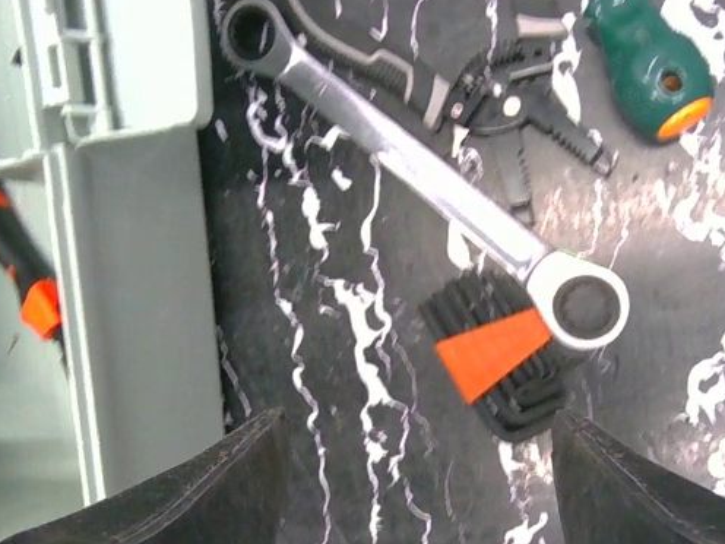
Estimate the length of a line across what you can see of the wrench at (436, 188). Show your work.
True size ~ 23.3 cm
Opposite edges: (224, 18), (619, 334)
Size in the image = sqrt((619 - 224)**2 + (334 - 18)**2) = 506 px
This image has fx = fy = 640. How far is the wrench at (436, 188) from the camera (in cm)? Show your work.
Distance from the camera = focal length * true size / size in the image = 640 * 23.3 / 506 = 29.5 cm
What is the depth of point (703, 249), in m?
0.264
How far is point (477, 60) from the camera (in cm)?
27.4
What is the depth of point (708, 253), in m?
0.264
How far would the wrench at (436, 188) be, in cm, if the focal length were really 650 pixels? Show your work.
Distance from the camera = focal length * true size / size in the image = 650 * 23.3 / 506 = 29.9 cm
